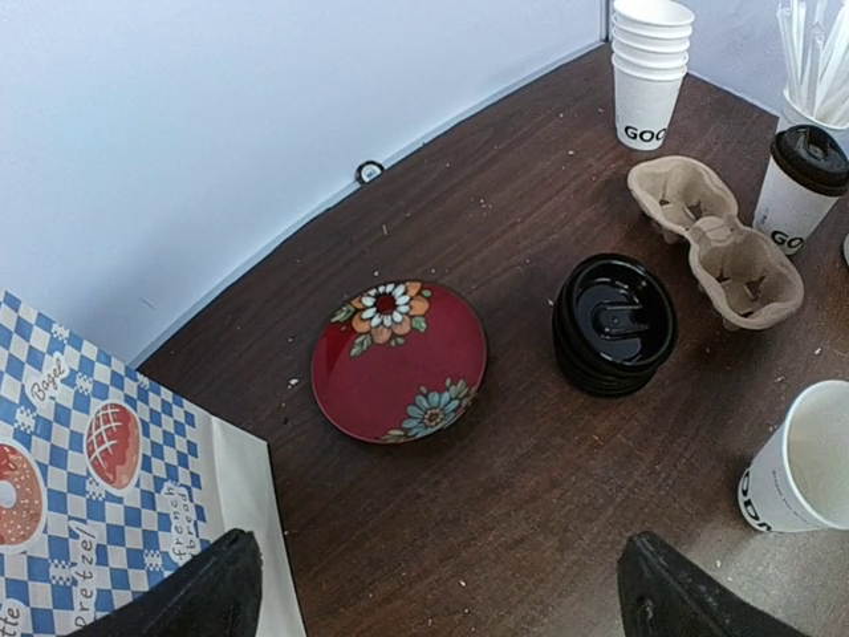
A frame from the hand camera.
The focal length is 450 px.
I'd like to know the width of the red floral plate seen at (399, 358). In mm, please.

roughly 154 mm

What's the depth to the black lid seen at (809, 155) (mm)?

283 mm or so.

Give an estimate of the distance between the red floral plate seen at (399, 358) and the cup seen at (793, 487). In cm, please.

~32 cm

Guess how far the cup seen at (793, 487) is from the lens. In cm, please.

Roughly 18 cm from the viewpoint.

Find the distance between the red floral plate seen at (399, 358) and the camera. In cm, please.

That's 39 cm.

